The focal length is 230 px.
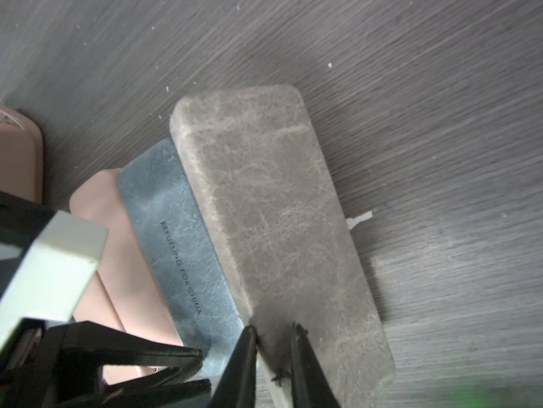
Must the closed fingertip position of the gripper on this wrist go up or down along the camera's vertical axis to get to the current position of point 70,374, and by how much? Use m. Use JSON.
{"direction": "down", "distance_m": 0.034}

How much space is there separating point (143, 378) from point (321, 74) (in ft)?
0.661

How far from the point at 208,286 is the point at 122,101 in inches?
6.32

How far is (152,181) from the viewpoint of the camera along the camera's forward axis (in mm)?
152

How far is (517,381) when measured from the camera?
0.122 m

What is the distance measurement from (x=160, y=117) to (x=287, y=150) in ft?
0.410

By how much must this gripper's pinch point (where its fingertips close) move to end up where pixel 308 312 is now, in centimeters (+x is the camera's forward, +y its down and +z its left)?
(0.6, -0.6, -1.2)

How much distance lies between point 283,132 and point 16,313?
0.380 feet

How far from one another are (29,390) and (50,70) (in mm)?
248

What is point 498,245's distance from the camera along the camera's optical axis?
11.4 centimetres

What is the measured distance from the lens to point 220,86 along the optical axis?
157 millimetres

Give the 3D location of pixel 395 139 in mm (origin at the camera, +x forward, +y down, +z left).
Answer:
(123, -33, -68)

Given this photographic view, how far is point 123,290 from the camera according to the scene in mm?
195

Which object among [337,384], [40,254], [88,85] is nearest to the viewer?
[40,254]

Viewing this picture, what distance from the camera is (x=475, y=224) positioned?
116mm

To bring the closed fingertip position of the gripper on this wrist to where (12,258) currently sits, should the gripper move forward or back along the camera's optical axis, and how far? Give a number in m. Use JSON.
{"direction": "back", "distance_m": 0.018}

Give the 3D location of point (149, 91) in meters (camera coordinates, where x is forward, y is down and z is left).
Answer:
(0.183, -0.082, 0.095)

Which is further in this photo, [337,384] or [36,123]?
[36,123]

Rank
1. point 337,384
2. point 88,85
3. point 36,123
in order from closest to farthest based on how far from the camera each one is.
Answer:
point 337,384 → point 88,85 → point 36,123

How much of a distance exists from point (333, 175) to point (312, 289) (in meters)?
0.067

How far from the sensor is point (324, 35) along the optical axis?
4.99 inches

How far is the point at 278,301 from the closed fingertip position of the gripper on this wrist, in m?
0.013

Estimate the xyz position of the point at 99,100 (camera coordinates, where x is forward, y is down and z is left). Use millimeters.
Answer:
(206, -84, 150)

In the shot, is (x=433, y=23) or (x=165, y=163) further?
(x=165, y=163)

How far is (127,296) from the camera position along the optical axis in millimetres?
194

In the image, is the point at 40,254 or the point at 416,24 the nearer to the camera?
the point at 40,254

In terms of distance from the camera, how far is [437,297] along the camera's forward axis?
0.130 m
